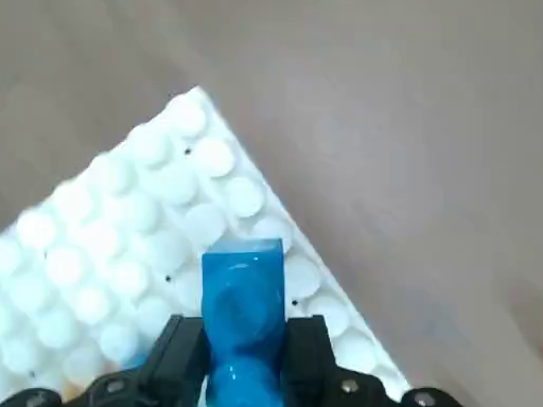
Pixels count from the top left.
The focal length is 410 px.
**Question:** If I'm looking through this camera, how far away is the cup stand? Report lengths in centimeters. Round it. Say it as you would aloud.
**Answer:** No cup stand in view.

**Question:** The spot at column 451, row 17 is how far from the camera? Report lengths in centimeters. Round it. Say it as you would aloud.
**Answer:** Twenty-eight centimetres.

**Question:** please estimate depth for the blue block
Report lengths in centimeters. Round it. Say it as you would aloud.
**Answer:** Thirteen centimetres.

